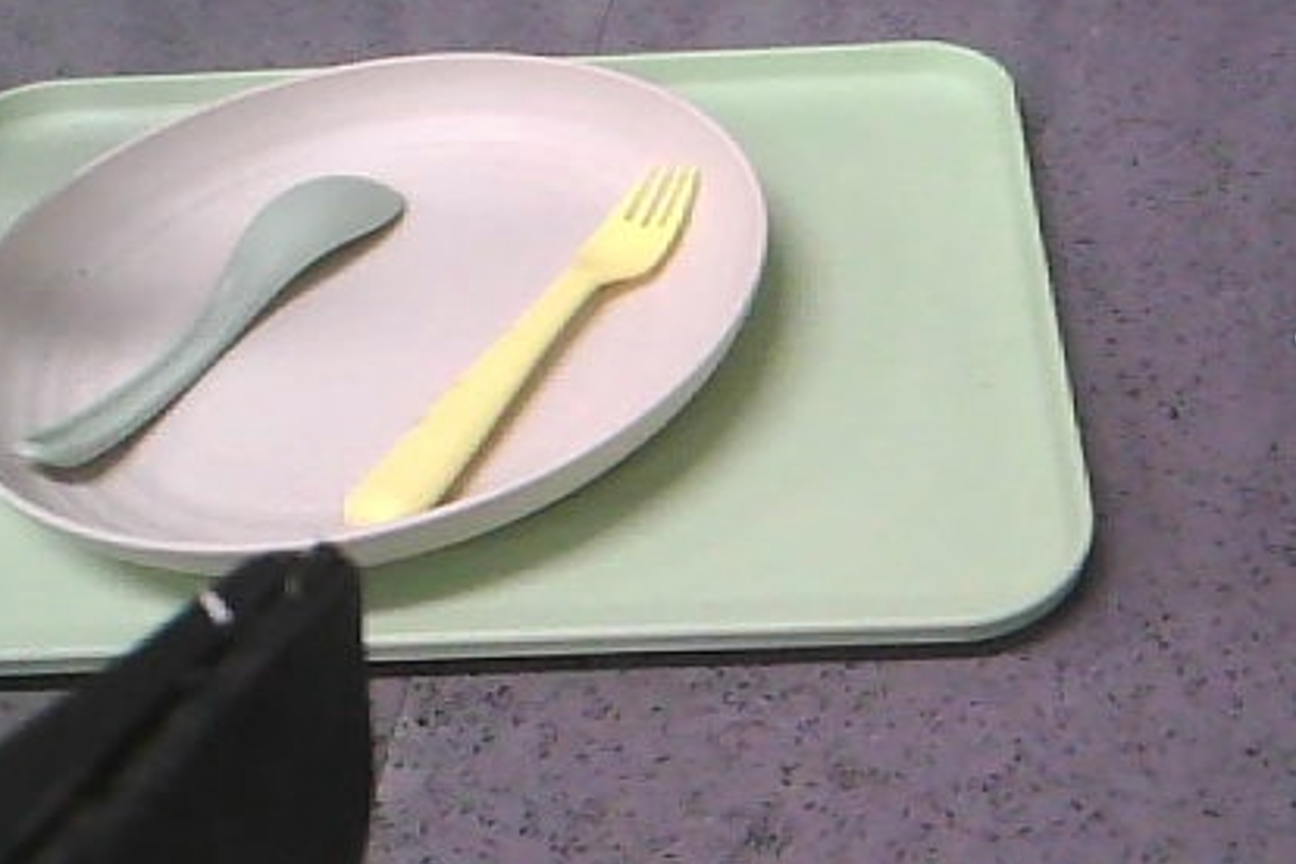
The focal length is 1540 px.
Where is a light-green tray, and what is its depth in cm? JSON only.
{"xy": [871, 477], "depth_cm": 39.3}
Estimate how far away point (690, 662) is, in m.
0.352
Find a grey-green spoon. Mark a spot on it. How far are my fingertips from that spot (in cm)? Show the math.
Where the fingertips would meet: at (849, 653), depth ≈ 11.7 cm
Grey-green spoon: at (314, 217), depth ≈ 47.5 cm
Ahead = object depth - fingertip depth = 47.5 - 11.7 = 35.8 cm
Right of the fingertips ≈ -15.5 cm
Down from the fingertips ≈ -3.6 cm
Distance = √(ahead² + right² + down²) = √(35.8² + (-15.5)² + (-3.6)²) = 39.2 cm
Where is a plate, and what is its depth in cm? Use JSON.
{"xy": [511, 154], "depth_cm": 52.0}
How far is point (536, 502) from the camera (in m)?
0.367
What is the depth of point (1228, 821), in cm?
31.2
